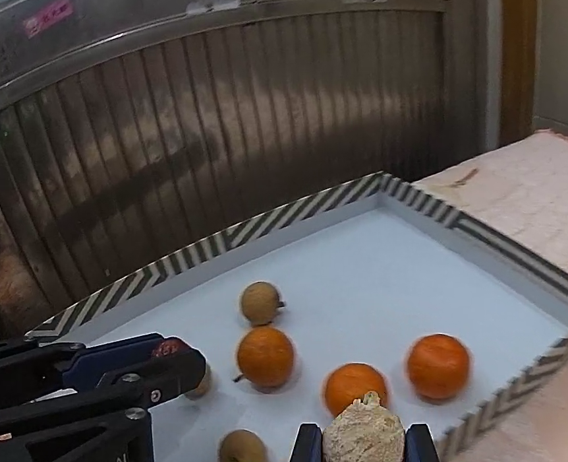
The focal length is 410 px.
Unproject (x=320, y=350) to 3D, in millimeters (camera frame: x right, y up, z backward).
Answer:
(21, -70, -232)

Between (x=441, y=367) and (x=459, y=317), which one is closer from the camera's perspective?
(x=441, y=367)

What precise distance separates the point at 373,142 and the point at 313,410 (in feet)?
1.454

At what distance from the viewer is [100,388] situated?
12.1 cm

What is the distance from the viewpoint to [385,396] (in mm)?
174

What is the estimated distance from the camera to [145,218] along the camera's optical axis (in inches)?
16.47

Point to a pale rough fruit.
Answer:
(364,445)

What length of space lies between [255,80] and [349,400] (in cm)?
36.9

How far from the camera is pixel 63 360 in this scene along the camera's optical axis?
153mm

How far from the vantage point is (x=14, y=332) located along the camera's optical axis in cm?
35.5

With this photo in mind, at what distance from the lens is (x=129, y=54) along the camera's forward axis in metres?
0.351

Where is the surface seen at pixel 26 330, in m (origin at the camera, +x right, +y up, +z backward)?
(-0.277, -0.082, -0.360)

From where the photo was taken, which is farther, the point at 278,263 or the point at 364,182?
the point at 364,182

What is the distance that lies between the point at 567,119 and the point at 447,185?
0.456 m

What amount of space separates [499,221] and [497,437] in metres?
0.219

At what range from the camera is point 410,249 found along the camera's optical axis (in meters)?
0.304

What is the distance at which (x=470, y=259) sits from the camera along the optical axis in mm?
276

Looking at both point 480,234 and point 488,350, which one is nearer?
point 488,350
